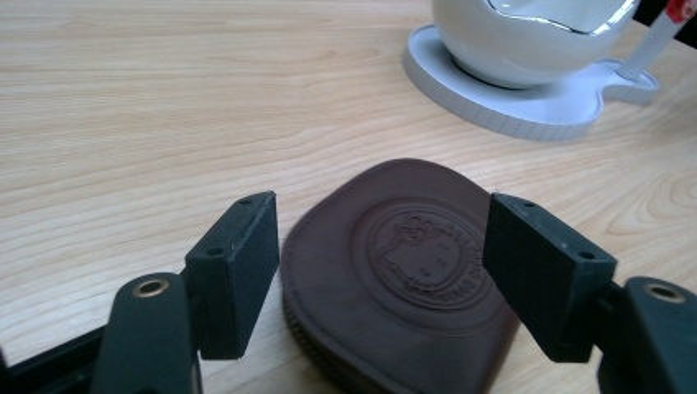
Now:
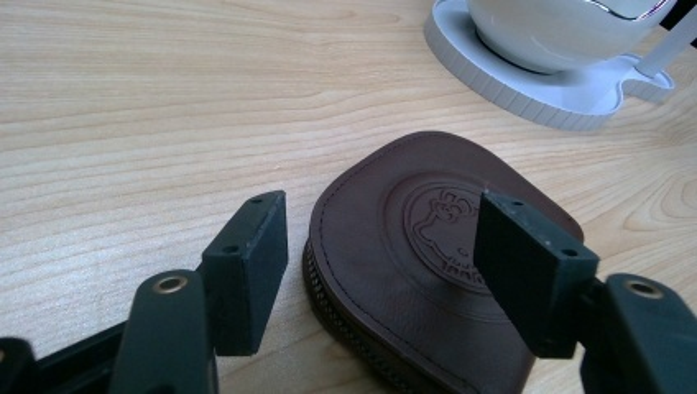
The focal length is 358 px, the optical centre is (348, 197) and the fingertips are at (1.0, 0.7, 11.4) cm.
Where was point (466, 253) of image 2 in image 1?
[428, 272]
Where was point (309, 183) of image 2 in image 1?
[289, 217]
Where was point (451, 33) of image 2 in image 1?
[425, 61]
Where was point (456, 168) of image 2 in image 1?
[422, 192]
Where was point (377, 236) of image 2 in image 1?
[342, 263]
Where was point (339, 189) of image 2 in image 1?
[309, 222]
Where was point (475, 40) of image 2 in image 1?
[451, 64]
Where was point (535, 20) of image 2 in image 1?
[501, 42]
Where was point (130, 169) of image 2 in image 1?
[126, 220]
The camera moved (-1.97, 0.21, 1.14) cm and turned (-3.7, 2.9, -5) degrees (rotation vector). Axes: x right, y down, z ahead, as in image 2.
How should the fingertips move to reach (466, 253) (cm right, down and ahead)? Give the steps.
Match in image 1: (428, 272)
Lens distortion: small
Corrected for the turn = (428, 272) rotated by (3.7, -2.9, 5) degrees = (403, 253)
Disparity in x = 403 - 466 = -63 px
Pixels from centre = 403 - 348 = 55 px
Depth = (focal length * move right - pixels from centre * move ahead) / disparity = (358 * (-1.97) - 55 * 1.14) / (-63) = (-705.26 - 62.7) / (-63) = -767.96 / (-63) = 12.2 cm
Right of the camera = (x - centre x) * depth / focal length = (466 - 348) * 12.2 / 358 = 4.0 cm
Down from the camera = (y - centre y) * depth / focal length = (253 - 197) * 12.2 / 358 = 1.9 cm
Offset = (right, down, depth) - fingertips = (4.0, 1.9, 12.2) - (1.0, 0.7, 11.4) = (3.0, 1.2, 0.8) cm
Between the fingers? maybe
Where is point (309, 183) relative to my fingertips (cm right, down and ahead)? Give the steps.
Match in image 1: (289, 217)
Lens distortion: small
Corrected for the turn = (289, 217) rotated by (3.7, -2.9, 5) degrees = (270, 188)
Disparity in x = 270 - 309 = -39 px
Pixels from centre = 270 - 348 = -78 px
Depth = (focal length * move right - pixels from centre * move ahead) / disparity = (358 * (-1.97) - (-78) * 1.14) / (-39) = (-705.26 - (-88.92)) / (-39) = -616.34 / (-39) = 15.8 cm
Right of the camera = (x - centre x) * depth / focal length = (309 - 348) * 15.8 / 358 = -1.7 cm
Down from the camera = (y - centre y) * depth / focal length = (183 - 197) * 15.8 / 358 = -0.6 cm
Offset = (right, down, depth) - fingertips = (-1.7, -0.6, 15.8) - (1.0, 0.7, 11.4) = (-2.7, -1.3, 4.4) cm
Between the fingers? no
